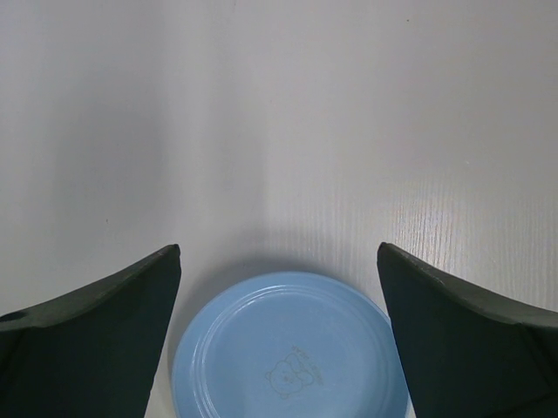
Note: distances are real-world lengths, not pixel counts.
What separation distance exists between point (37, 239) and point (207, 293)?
16.2cm

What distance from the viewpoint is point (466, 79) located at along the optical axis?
28.4 cm

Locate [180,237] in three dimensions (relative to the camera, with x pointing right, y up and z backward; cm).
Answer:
(-9.0, -2.3, -30.2)

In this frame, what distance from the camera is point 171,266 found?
138 millimetres

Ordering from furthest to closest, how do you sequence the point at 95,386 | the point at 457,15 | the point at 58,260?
1. the point at 58,260
2. the point at 457,15
3. the point at 95,386

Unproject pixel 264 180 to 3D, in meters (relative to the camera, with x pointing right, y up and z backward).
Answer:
(-0.015, 0.027, -0.296)

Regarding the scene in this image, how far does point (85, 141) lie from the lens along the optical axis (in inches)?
11.80

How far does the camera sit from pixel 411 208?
29.3 cm

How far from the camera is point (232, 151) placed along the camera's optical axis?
29.5 cm

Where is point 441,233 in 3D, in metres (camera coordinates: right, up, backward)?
(0.138, -0.019, -0.293)

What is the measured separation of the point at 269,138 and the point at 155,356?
0.689 feet

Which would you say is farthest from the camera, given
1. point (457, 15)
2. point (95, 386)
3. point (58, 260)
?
point (58, 260)

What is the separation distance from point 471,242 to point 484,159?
72mm

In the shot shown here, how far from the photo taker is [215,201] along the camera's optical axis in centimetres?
29.9

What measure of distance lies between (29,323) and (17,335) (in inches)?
0.41

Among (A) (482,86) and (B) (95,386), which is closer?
(B) (95,386)

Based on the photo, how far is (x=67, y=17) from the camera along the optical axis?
29.3 cm

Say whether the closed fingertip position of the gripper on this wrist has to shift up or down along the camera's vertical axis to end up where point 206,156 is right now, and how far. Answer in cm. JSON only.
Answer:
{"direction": "up", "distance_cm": 6.6}

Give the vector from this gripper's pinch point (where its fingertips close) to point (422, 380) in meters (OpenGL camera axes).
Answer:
(0.045, -0.034, 0.046)

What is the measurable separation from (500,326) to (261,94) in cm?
26.5

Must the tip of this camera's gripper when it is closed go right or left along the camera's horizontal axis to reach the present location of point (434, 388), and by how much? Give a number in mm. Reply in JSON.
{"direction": "right", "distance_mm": 45}

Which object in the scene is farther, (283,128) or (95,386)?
(283,128)

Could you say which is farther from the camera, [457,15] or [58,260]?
[58,260]

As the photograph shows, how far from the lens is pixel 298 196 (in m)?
0.30

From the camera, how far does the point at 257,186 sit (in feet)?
0.97

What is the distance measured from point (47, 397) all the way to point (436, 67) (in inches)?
12.67

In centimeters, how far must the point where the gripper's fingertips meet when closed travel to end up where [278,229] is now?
14.9
